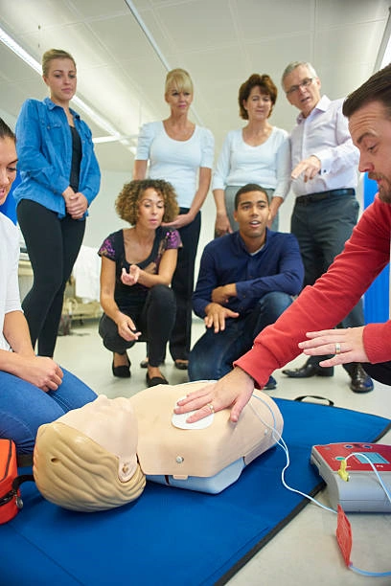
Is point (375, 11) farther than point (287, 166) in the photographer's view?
Yes

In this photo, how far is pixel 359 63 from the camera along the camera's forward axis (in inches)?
161

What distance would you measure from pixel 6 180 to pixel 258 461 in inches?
37.2

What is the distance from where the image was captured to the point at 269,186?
7.90 feet

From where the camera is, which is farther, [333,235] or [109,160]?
[109,160]

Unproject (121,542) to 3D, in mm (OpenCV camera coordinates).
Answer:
(-132, 442, 752)

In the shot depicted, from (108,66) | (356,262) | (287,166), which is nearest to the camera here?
(356,262)

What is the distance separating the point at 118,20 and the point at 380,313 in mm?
3200

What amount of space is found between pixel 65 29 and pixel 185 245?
2.48 m

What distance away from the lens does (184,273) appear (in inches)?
93.6

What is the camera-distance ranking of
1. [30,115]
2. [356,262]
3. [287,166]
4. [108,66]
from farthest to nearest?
[108,66], [287,166], [30,115], [356,262]

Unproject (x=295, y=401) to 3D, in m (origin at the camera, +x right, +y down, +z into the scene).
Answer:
(0.39, 0.42, 1.64)

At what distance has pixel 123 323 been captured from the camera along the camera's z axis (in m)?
1.84

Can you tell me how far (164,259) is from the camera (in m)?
2.12

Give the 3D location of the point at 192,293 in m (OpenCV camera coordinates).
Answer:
(-0.02, 0.00, 2.42)

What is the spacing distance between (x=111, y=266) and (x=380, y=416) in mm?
1341

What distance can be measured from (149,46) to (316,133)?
234 centimetres

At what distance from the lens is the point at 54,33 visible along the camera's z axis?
142 inches

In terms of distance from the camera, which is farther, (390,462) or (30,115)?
(30,115)

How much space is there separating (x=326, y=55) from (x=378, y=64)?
1.87 ft

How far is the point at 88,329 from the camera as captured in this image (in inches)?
193

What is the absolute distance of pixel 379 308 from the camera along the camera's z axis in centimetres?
350

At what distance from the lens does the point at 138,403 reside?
3.49 feet
